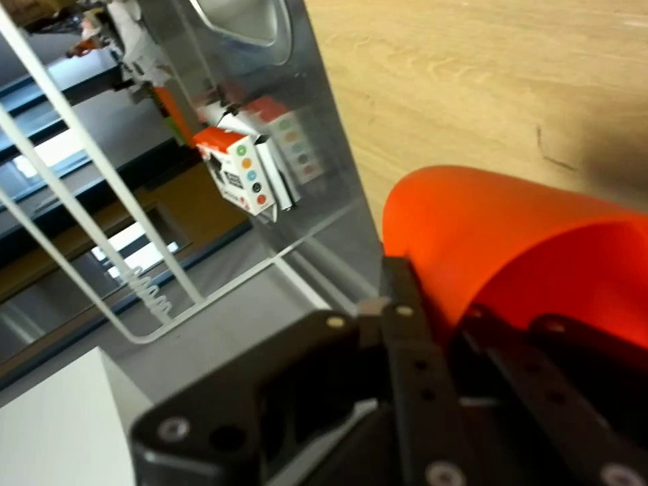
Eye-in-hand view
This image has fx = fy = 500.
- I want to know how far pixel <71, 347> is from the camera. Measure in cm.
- 243.5 centimeters or so.
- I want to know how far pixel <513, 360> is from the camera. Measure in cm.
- 10.0 centimeters or so.
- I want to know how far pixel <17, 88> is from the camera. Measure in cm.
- 401.6 centimeters or so.
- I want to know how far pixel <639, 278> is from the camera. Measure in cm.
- 16.8 centimeters or so.
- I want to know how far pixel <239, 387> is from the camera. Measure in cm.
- 9.6 centimeters or so.
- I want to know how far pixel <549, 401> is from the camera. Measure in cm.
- 8.9 centimeters or so.
